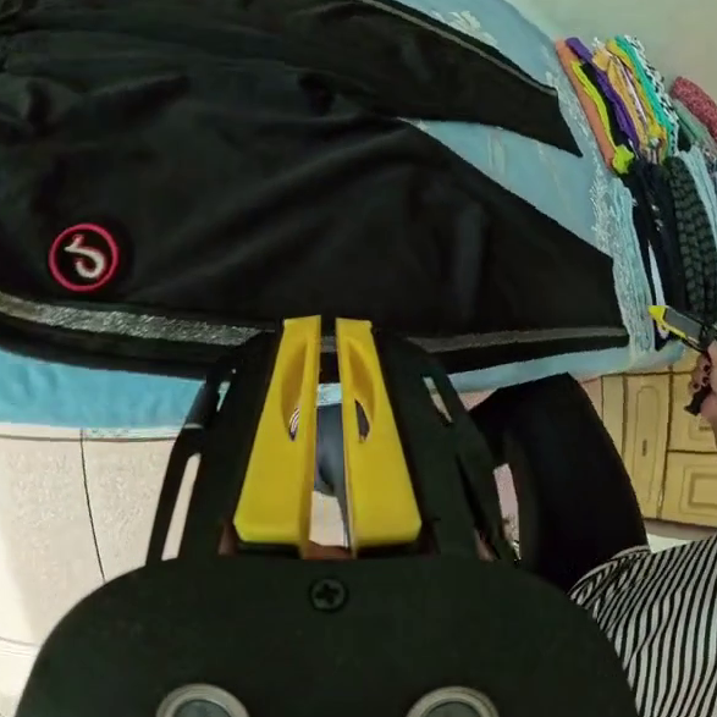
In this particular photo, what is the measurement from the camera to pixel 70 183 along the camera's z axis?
0.474 feet

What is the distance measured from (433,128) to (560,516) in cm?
44.6

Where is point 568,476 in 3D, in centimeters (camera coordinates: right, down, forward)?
(25.5, 14.4, 36.3)

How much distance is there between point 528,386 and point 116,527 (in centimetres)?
74.6

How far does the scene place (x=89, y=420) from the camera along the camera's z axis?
165 millimetres

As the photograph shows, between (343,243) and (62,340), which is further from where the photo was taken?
(343,243)

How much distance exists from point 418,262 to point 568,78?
77.8 centimetres

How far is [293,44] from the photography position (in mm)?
216

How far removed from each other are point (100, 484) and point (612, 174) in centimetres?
120.8

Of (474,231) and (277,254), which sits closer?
(277,254)

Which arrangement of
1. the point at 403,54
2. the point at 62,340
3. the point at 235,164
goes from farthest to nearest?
1. the point at 403,54
2. the point at 235,164
3. the point at 62,340

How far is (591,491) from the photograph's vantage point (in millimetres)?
342

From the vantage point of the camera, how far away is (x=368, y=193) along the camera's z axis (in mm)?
247

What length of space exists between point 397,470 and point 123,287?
0.179 metres

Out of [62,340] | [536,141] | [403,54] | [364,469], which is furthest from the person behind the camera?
[536,141]

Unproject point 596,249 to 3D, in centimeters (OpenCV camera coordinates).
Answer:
(36.9, -15.8, 44.3)

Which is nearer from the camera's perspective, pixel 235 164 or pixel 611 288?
pixel 235 164

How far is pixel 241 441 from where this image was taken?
78mm

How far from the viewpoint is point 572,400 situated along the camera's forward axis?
1.319 feet

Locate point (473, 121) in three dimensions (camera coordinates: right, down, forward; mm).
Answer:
(137, -267, 326)

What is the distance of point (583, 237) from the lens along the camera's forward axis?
17.09 inches

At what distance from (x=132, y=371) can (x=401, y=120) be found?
0.995ft

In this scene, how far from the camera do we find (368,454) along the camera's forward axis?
0.258ft
